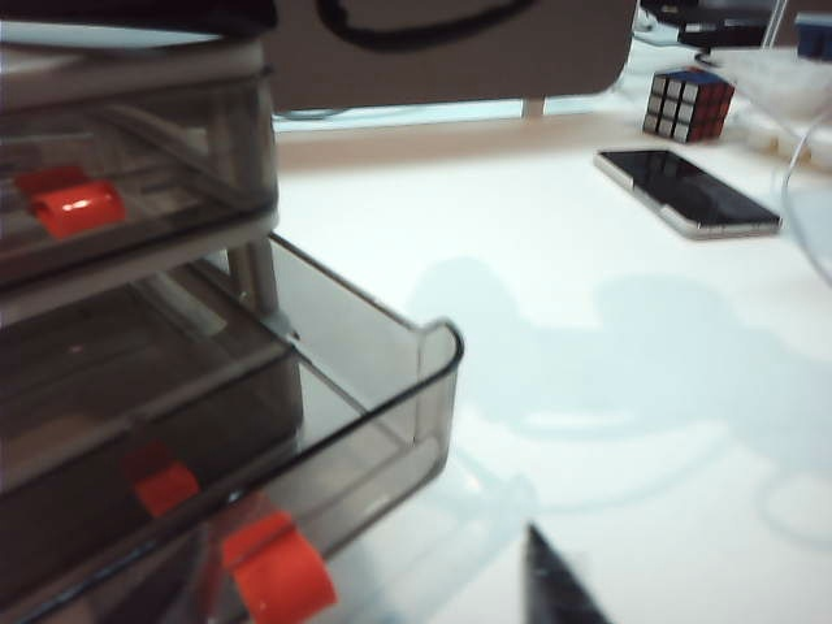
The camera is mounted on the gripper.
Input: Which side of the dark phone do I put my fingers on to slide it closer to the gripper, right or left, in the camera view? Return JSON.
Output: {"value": "right"}
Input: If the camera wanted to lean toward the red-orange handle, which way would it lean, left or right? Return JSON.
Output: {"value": "left"}
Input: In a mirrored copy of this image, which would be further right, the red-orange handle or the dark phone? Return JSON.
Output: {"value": "the red-orange handle"}
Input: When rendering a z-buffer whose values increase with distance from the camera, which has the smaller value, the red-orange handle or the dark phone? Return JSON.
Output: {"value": "the red-orange handle"}
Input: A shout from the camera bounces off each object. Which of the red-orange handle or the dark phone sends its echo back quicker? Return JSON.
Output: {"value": "the red-orange handle"}
